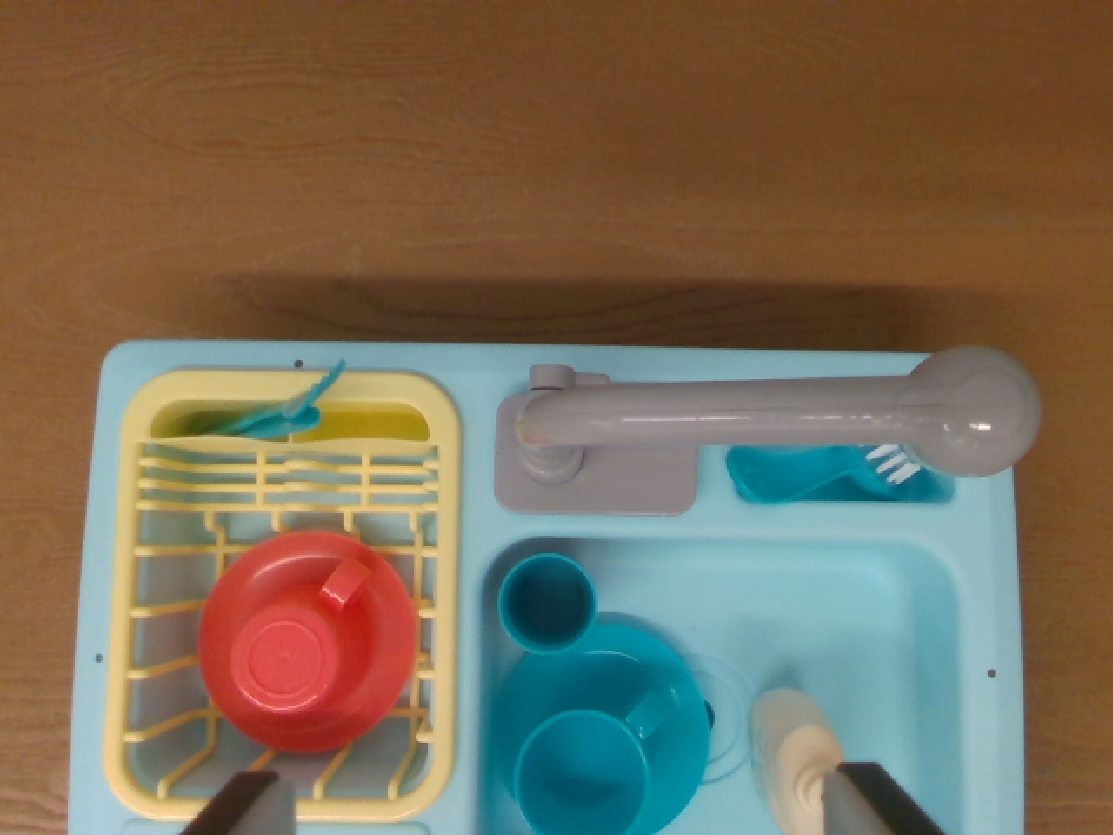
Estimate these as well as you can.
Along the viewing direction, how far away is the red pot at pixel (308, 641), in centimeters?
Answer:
45 cm
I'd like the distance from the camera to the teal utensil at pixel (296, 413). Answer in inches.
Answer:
17 in
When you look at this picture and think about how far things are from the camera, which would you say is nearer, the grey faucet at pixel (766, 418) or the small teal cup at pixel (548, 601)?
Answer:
the grey faucet
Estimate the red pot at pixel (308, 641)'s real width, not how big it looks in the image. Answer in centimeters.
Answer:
10 cm
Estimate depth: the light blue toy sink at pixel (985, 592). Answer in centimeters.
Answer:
45 cm
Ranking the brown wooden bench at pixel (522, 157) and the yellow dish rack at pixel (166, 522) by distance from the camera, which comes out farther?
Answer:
the brown wooden bench
